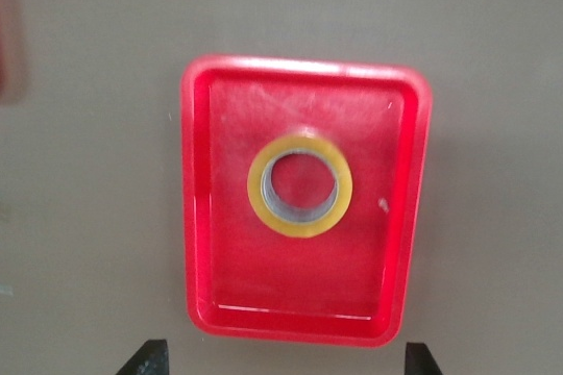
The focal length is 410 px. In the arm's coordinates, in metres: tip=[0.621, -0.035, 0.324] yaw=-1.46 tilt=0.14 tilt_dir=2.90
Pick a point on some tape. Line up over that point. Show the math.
Tape: at (290, 220)
Going straight down, the gripper lands at: (318, 189)
Error right in the image ≈ -0.030 m
Error up in the image ≈ -0.029 m
Image right, in the arm's axes = (cos(yaw), sin(yaw)) = (cos(-1.46), sin(-1.46)) = (0.111, -0.994)
Image up, in the arm's axes = (-sin(yaw), cos(yaw)) = (0.994, 0.111)
Move = error right * image right + error up * image up = -0.030 * (0.111, -0.994) + (-0.029) * (0.994, 0.111) = (-0.032, 0.027) m
Target = tip + move = (0.621, -0.035) + (-0.032, 0.027) = (0.589, -0.008) m
Distance to move = sqrt((-0.032)^2 + 0.027^2) = 0.042 m
Lined up before the move (within 0.02 m)? 0.042 >= 0.02, so no
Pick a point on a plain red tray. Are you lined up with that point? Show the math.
Plain red tray: at (329, 286)
Going straight down, the gripper lands at: (318, 189)
Error right in the image ≈ 0.013 m
Error up in the image ≈ -0.128 m
Image right, in the arm's axes = (cos(yaw), sin(yaw)) = (cos(-1.46), sin(-1.46)) = (0.111, -0.994)
Image up, in the arm's axes = (-sin(yaw), cos(yaw)) = (0.994, 0.111)
Move = error right * image right + error up * image up = 0.013 * (0.111, -0.994) + (-0.128) * (0.994, 0.111) = (-0.126, -0.027) m
Target = tip + move = (0.621, -0.035) + (-0.126, -0.027) = (0.495, -0.062) m
Distance to move = sqrt((-0.126)^2 + (-0.027)^2) = 0.129 m
Lined up (within 0.02 m)? 0.129 >= 0.02, so no
